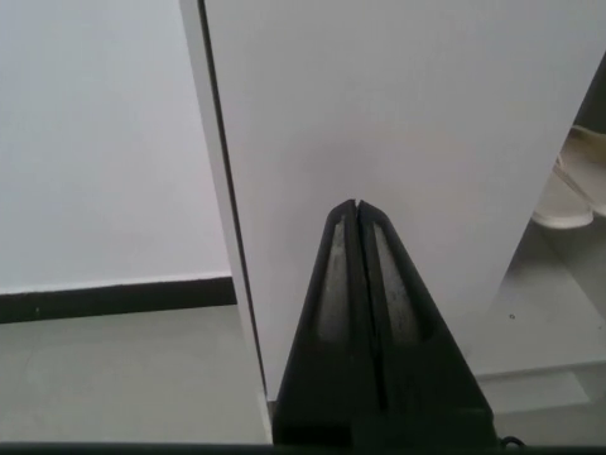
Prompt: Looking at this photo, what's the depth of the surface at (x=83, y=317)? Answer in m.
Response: 0.653 meters

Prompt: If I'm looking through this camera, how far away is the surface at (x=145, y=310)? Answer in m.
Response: 0.650 meters

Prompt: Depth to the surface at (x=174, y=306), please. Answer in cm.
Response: 65.0 centimeters

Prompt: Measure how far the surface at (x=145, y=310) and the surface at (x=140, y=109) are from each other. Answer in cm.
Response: 32.8 centimeters

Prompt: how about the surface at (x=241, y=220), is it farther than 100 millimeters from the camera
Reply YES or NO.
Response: YES

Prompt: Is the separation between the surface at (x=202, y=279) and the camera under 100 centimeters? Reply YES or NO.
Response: YES

